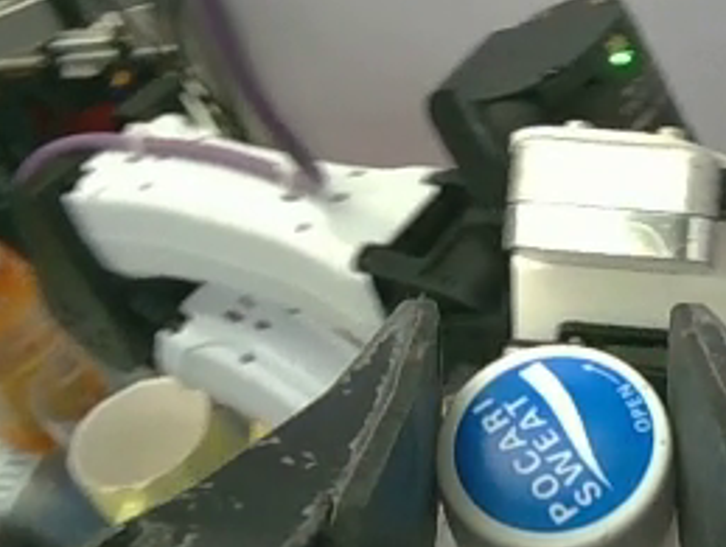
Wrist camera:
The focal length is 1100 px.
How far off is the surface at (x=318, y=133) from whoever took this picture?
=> 0.826m.
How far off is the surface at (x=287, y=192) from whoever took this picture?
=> 0.452m.
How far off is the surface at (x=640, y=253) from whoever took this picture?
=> 0.210m.
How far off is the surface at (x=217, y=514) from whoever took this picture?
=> 0.083m.
